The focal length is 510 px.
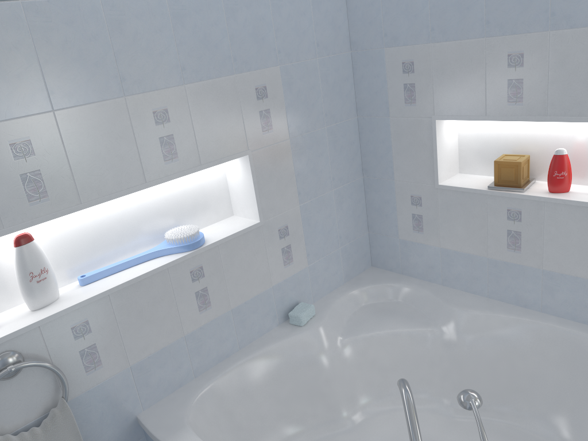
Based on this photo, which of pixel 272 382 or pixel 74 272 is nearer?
pixel 74 272

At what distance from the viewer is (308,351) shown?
7.94 ft

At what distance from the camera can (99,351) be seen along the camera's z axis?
190cm

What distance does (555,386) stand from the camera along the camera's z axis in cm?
221

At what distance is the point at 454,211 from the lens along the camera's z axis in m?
2.48

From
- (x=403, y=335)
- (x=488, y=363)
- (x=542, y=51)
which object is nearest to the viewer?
(x=542, y=51)

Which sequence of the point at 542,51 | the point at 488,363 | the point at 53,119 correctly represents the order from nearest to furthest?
the point at 53,119, the point at 542,51, the point at 488,363

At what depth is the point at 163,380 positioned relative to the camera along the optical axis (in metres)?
2.12

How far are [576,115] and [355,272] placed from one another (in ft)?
4.57

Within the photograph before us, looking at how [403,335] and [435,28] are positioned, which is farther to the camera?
[403,335]

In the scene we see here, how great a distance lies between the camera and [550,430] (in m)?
2.19

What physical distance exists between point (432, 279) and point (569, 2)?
1.43m

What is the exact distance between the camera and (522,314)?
233 cm

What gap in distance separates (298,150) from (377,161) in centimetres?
50

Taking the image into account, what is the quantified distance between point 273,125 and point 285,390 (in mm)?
1229

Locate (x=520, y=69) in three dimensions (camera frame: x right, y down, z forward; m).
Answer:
(0.91, -0.60, 2.04)

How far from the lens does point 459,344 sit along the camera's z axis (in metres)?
2.40

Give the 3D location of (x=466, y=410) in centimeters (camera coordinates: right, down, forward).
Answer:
(80, 89, 237)

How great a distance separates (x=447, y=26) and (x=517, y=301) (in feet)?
4.25

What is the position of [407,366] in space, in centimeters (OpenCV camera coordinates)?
(56, 72, 251)

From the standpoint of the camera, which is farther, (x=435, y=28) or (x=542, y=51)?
(x=435, y=28)

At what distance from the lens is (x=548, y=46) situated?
194 cm

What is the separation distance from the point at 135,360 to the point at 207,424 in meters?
0.40
